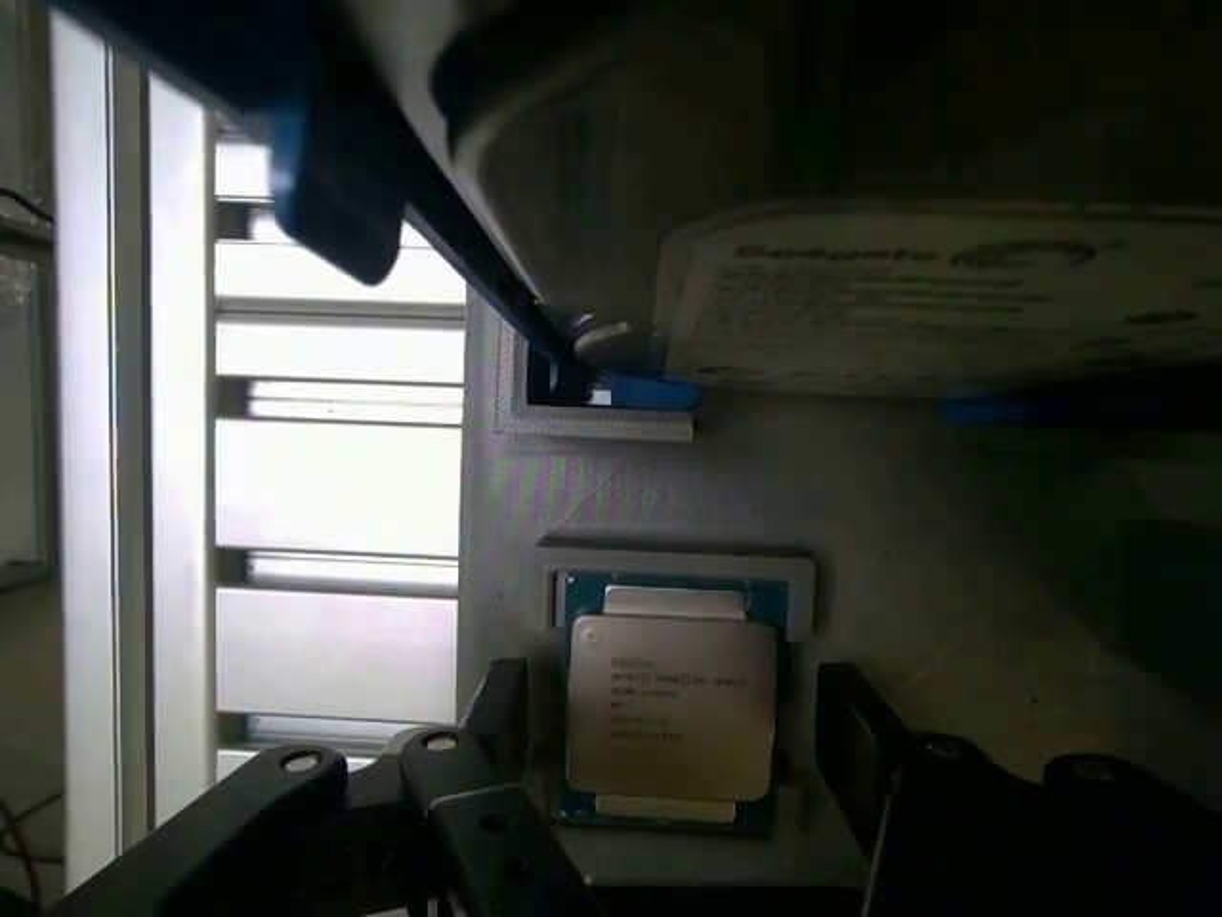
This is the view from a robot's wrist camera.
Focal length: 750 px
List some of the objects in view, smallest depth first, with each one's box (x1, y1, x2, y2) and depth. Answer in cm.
- gray corner bracket: [495, 321, 693, 443], 12.3 cm
- computer processor chip: [567, 615, 777, 800], 15.2 cm
- gray corner bracket: [529, 543, 815, 644], 15.6 cm

